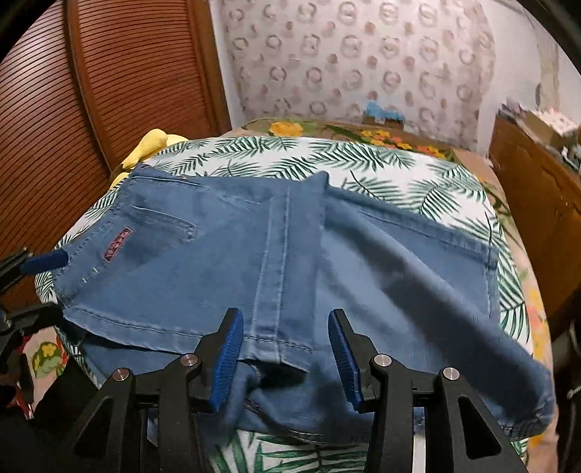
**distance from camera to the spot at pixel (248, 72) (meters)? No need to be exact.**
About 1.85 meters.

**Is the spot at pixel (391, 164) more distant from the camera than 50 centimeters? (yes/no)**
No.

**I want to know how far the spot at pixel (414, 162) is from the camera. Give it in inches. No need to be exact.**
About 14 inches.

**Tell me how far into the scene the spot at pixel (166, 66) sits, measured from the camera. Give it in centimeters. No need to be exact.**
About 83 centimeters.

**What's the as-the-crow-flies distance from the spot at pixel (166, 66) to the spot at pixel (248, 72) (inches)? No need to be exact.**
About 49 inches.

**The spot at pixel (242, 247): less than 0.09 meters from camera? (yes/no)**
No.

